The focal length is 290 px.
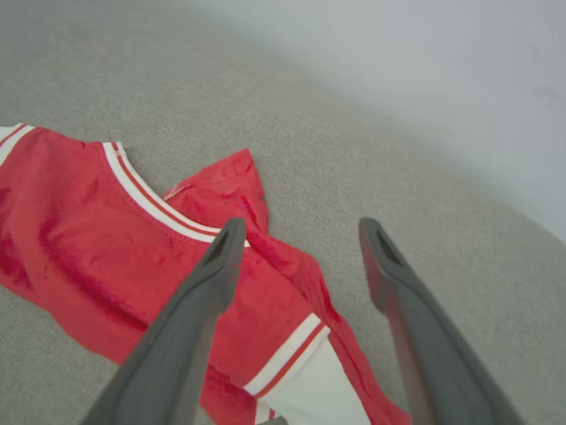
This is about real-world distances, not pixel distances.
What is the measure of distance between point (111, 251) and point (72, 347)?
0.07 meters

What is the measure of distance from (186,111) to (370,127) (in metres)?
0.21

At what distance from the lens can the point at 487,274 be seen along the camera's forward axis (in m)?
0.28

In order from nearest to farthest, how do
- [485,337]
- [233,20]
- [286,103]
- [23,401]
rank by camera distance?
[23,401], [485,337], [286,103], [233,20]

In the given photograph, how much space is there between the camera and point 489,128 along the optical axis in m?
0.41

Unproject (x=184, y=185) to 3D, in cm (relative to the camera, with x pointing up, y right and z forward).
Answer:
(2.4, -8.5, 25.4)

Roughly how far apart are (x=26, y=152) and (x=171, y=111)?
12.4 cm

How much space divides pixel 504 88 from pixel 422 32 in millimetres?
132

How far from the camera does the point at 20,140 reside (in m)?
0.25

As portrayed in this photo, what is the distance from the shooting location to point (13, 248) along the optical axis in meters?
0.21

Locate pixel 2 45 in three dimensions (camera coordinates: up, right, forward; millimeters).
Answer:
(173, -290, 291)

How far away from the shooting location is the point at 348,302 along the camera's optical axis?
0.24m

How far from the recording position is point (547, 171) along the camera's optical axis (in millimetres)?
408

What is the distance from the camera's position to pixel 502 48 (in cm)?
32.4

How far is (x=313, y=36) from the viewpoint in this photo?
44.4 cm

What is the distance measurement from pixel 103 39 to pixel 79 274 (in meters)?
0.27

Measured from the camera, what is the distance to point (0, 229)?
210mm

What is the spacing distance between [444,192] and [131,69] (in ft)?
1.19

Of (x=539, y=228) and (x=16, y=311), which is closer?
(x=16, y=311)

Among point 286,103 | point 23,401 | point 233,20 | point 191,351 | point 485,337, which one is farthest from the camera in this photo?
point 233,20

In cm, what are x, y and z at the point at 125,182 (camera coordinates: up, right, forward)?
(2.5, -13.0, 24.2)

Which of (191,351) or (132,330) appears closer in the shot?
(191,351)

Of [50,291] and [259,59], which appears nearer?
[50,291]
